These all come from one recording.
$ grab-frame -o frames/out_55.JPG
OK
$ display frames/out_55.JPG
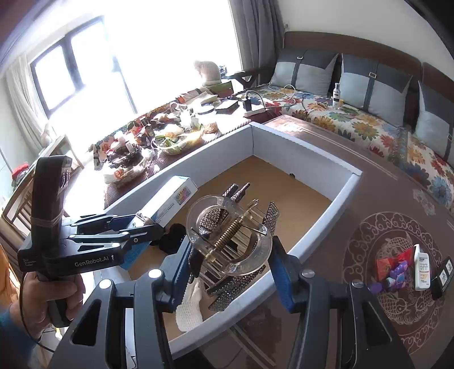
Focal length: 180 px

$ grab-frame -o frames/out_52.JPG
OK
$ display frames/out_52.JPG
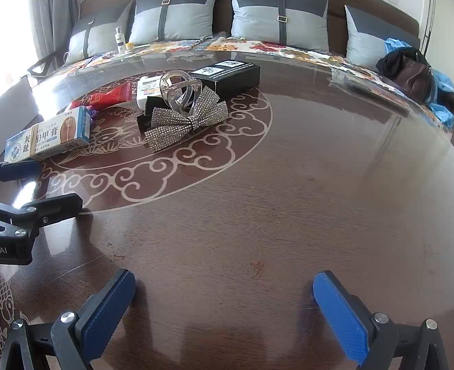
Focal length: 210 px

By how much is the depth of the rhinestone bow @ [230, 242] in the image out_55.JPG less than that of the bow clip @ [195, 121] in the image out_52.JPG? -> 8.3 centimeters
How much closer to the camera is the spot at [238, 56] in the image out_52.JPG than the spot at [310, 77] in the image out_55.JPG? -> 60.8 centimeters
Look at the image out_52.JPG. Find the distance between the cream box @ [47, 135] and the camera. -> 17.0 centimeters
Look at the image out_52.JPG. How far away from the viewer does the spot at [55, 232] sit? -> 12.4 centimeters
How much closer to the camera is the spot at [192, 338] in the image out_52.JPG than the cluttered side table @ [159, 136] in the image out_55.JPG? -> 63.3 centimeters
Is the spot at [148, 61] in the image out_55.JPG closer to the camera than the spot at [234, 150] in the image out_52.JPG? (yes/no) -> no
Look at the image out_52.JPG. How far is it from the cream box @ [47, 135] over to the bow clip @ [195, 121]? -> 17.2 centimeters
